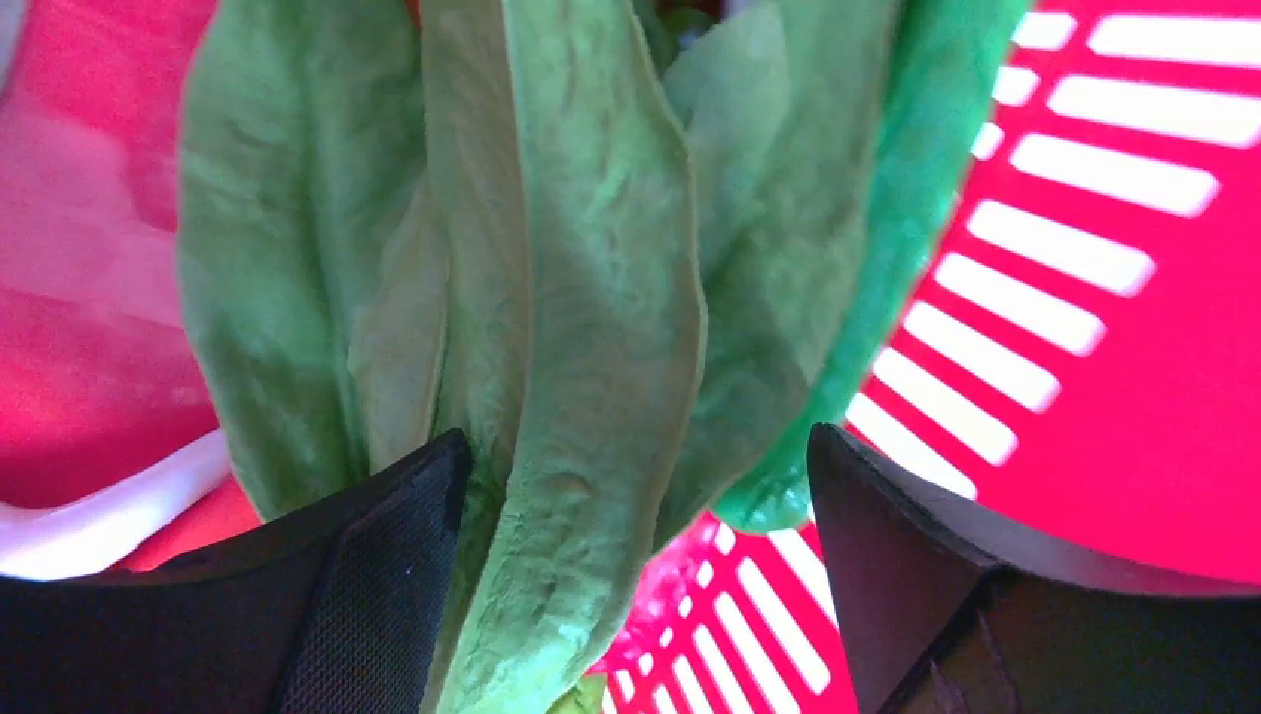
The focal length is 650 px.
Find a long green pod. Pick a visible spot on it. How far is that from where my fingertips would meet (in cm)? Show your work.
Where the fingertips would meet: pixel (641, 440), depth ≈ 14.9 cm
Long green pod: pixel (304, 103), depth ≈ 13.4 cm
Forward = object depth - fingertip depth = 13.4 - 14.9 = -1.5 cm
Right of the fingertips ≈ -7.1 cm
Down from the fingertips ≈ -7.3 cm
Straight-line distance = √(forward² + right² + down²) = √((-1.5)² + (-7.1)² + (-7.3)²) = 10.3 cm
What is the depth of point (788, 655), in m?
0.180
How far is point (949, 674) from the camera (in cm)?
8.1
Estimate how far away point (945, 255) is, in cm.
16.8
